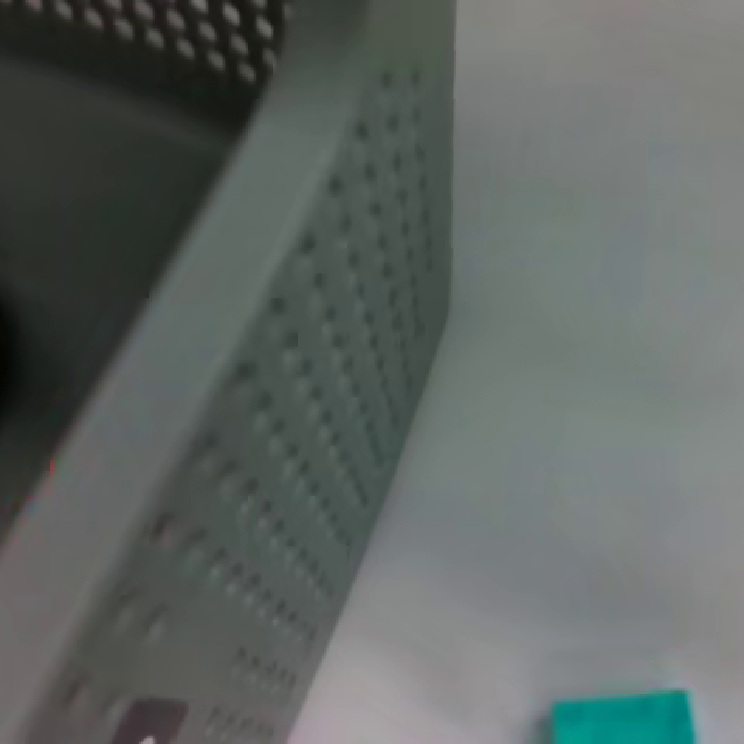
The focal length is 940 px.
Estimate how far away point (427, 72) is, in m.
0.157
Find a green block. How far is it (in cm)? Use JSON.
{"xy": [657, 716], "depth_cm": 21.4}
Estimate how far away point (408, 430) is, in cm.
24.1
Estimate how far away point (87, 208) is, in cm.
28.3
